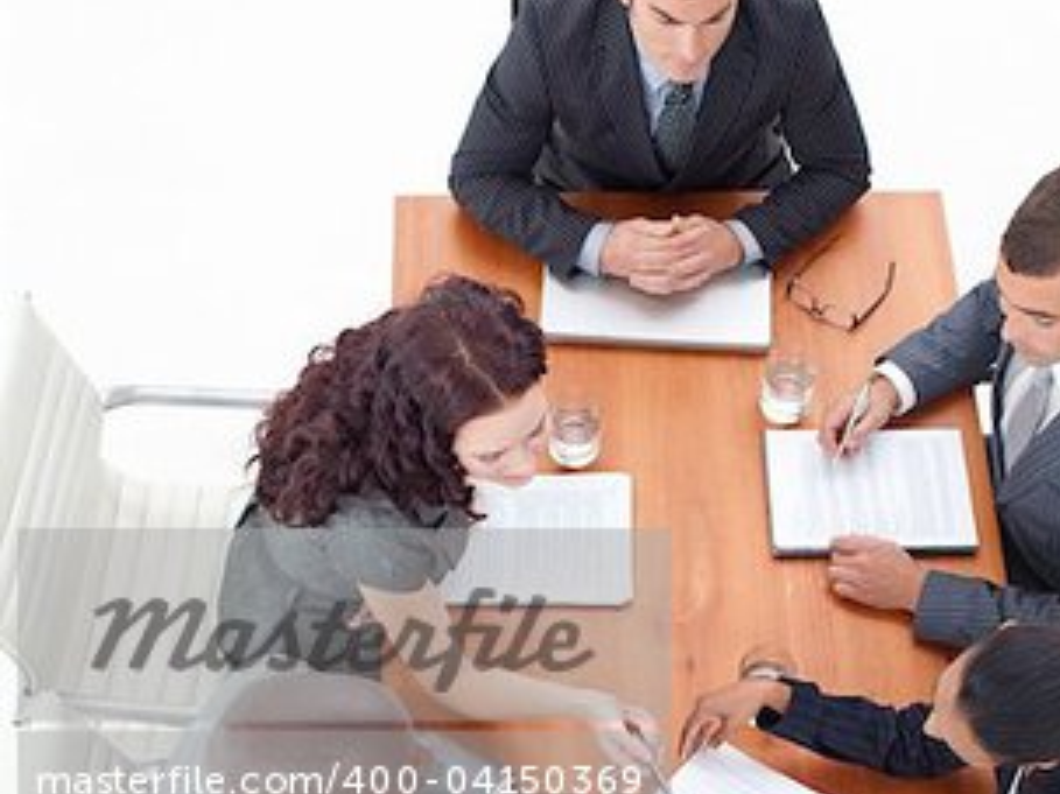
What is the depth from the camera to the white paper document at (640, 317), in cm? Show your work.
Opposite edges: (540, 310), (771, 310)
Actual size across the view: about 35.6 cm
Apparent size = 771 - 540 = 231 px
Focal length: about 1690 px
Depth = focal length * actual size / apparent size = 1690 * 35.6 / 231 = 260.5 cm
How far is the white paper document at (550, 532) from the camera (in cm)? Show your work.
Opposite edges: (442, 585), (634, 585)
Actual size across the view: about 27.0 cm
Apparent size = 634 - 442 = 192 px
Depth = focal length * actual size / apparent size = 1690 * 27.0 / 192 = 237.7 cm
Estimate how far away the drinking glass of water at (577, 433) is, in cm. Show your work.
Opposite edges: (574, 402), (574, 471)
Actual size across the view: about 10.0 cm
Apparent size = 471 - 402 = 69 px
Depth = focal length * actual size / apparent size = 1690 * 10.0 / 69 = 244.9 cm
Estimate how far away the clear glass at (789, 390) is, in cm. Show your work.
Opposite edges: (786, 355), (786, 427)
Actual size across the view: about 10.7 cm
Apparent size = 427 - 355 = 72 px
Depth = focal length * actual size / apparent size = 1690 * 10.7 / 72 = 251.2 cm
